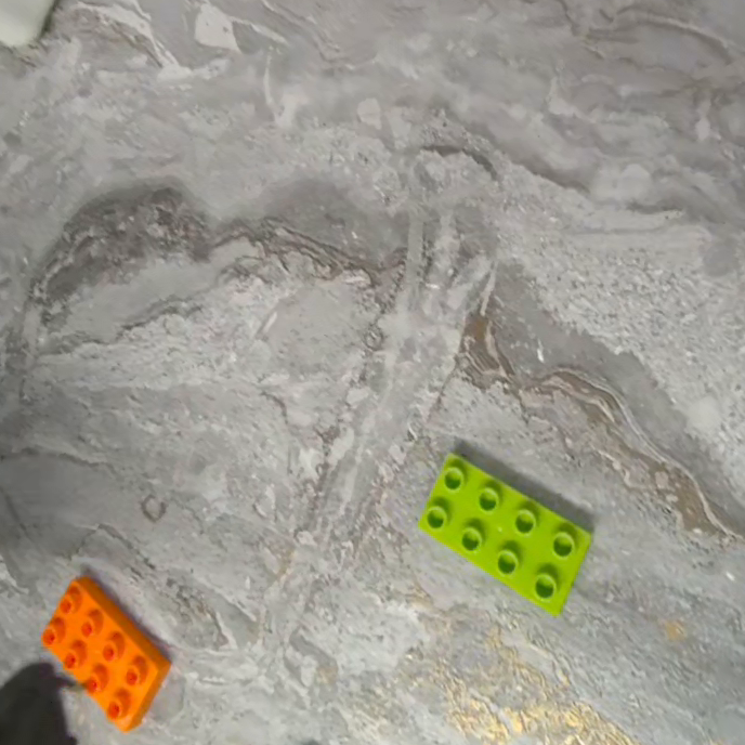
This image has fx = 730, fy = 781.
Operator: Which direction, right or left, would you tug the orange brick near column 97, row 642 to get it nearer the middle of the image?
Robot: right
Operator: If the photo is rotated 180 degrees, on which side of the orange brick near column 97, row 642 does the green brick near column 508, row 534 appear, right or left?
Robot: left
